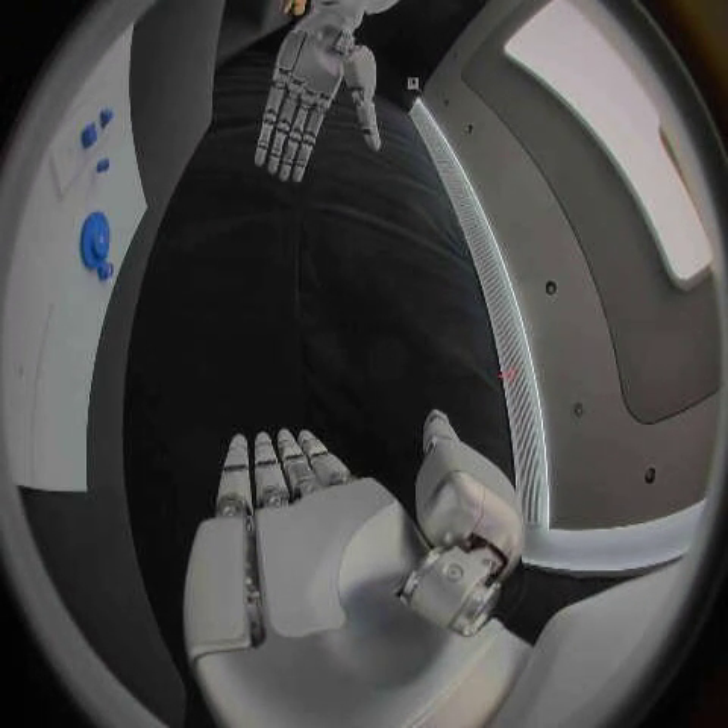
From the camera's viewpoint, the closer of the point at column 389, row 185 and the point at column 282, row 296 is the point at column 282, row 296.
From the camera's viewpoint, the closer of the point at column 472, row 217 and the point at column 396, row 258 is the point at column 396, row 258.
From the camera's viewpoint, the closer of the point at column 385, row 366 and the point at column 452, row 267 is the point at column 385, row 366.
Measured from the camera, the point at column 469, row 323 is 118.8 centimeters away.
